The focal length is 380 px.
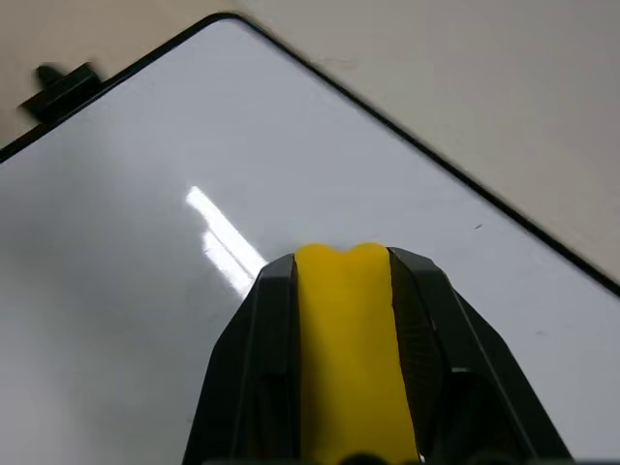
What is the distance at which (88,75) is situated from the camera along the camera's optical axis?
13.1 cm

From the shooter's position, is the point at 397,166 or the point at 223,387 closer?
the point at 223,387

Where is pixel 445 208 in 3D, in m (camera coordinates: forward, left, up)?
(0.116, -0.043, 0.007)

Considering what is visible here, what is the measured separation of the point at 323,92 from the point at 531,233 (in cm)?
8.2

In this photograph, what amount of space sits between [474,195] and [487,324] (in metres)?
0.059

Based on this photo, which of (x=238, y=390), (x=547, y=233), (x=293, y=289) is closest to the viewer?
(x=238, y=390)

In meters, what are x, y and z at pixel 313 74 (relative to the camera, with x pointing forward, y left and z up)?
(0.137, -0.003, 0.057)

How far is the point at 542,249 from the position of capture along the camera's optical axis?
111mm

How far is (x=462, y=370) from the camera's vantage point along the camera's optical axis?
6.0 cm

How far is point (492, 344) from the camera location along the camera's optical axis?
0.066 m

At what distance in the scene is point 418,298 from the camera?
0.238 feet

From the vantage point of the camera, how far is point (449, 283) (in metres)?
0.076

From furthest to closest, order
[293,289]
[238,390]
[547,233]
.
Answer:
1. [547,233]
2. [293,289]
3. [238,390]

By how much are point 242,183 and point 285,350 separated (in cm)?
7.0

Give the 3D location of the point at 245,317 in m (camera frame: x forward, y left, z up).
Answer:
(0.072, 0.011, -0.016)

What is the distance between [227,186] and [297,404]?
0.245 feet

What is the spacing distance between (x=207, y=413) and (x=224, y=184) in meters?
0.078

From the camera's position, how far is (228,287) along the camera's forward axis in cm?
11.1

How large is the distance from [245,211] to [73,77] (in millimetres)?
79

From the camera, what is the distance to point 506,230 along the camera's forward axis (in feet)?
0.372

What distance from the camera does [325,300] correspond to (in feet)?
0.303

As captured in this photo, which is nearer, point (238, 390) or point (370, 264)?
point (238, 390)
